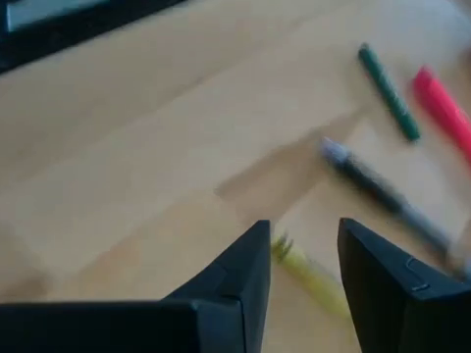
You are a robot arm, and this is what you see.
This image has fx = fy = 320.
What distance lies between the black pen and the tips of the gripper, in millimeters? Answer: The fingertips are 74 mm from the black pen.
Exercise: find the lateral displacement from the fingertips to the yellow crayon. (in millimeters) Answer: Roughly 5 mm to the right.
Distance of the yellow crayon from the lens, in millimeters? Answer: Somewhere near 139 mm.
